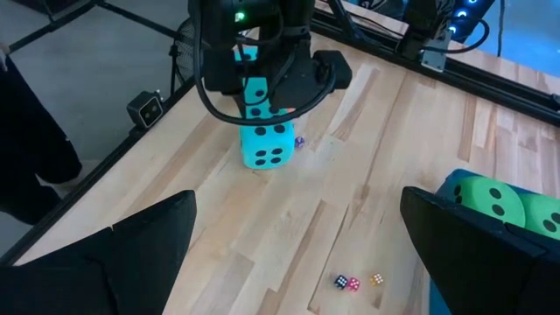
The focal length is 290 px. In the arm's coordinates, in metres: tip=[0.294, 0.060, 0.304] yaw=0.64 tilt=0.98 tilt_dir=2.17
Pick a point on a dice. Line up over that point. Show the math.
Dice: at (341, 283)
Going straight down, the gripper lands at: (271, 311)
Error right in the picture ≈ 0.094 m
Error up in the picture ≈ 0.034 m
Picture right, in the arm's axes = (cos(yaw), sin(yaw)) = (cos(0.64), sin(0.64)) = (0.802, 0.597)
Picture up, in the arm's axes = (-sin(yaw), cos(yaw)) = (-0.597, 0.802)
Move = error right × picture right + error up × picture up = 0.094 × (0.802, 0.597) + 0.034 × (-0.597, 0.802) = (0.055, 0.083) m
New position = tip + move = (0.294, 0.060) + (0.055, 0.083) = (0.349, 0.143) m
Length of the move = √(0.055² + 0.083²) = 0.100 m
Lined up to begin with (within 0.02 m)? 0.100 ≥ 0.02, so no
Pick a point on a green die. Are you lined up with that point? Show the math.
Green die: at (483, 193)
Going straight down, the gripper lands at: (271, 311)
Error right in the picture ≈ 0.293 m
Error up in the picture ≈ 0.140 m
Picture right, in the arm's axes = (cos(yaw), sin(yaw)) = (cos(0.64), sin(0.64)) = (0.802, 0.597)
Picture up, in the arm's axes = (-sin(yaw), cos(yaw)) = (-0.597, 0.802)
Move = error right × picture right + error up × picture up = 0.293 × (0.802, 0.597) + 0.140 × (-0.597, 0.802) = (0.151, 0.287) m
New position = tip + move = (0.294, 0.060) + (0.151, 0.287) = (0.445, 0.347) m
Length of the move = √(0.151² + 0.287²) = 0.324 m
Lined up (within 0.02 m)? 0.324 ≥ 0.02, so no
